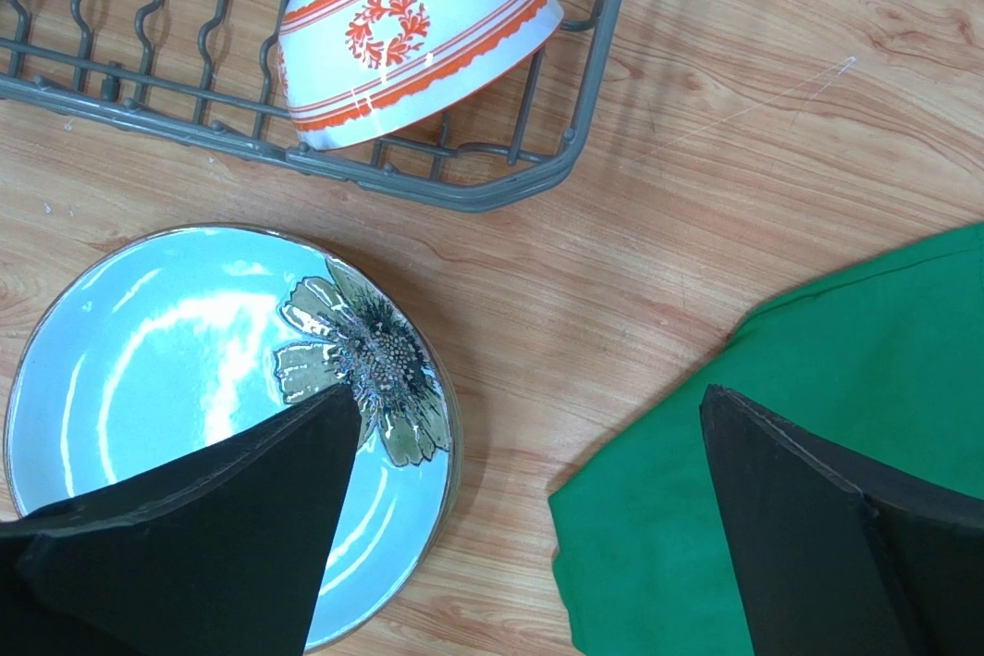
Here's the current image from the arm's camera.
are your jaws right of the blue plate seen at column 219, row 320?
A: No
B: Yes
B
Which way along the image's horizontal axis does the green cloth seen at column 897, row 357 need to go to meet the blue plate seen at column 219, row 320? Select left or right.
A: right
B: left
B
Assess: does a 6 cm forward motion of the gripper take the fingertips past the blue plate seen at column 219, row 320?
A: No
B: Yes
A
